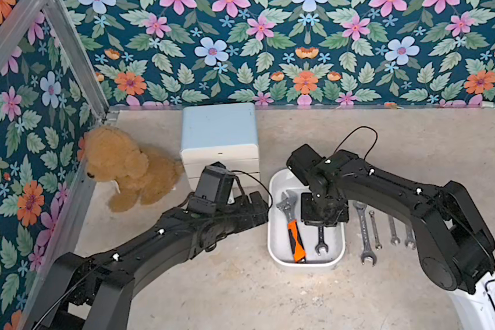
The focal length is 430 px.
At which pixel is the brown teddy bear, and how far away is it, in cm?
(138, 173), 92.1 cm
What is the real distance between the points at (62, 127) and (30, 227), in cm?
27.0
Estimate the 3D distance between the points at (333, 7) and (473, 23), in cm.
35.9
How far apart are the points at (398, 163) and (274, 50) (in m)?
0.44
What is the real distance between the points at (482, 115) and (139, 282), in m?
1.05
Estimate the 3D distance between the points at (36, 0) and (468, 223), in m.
0.97
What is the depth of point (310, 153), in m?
0.85
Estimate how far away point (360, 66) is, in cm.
116.3
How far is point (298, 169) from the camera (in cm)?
85.4
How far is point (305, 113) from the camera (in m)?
1.23
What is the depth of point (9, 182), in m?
0.88
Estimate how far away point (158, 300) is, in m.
0.89
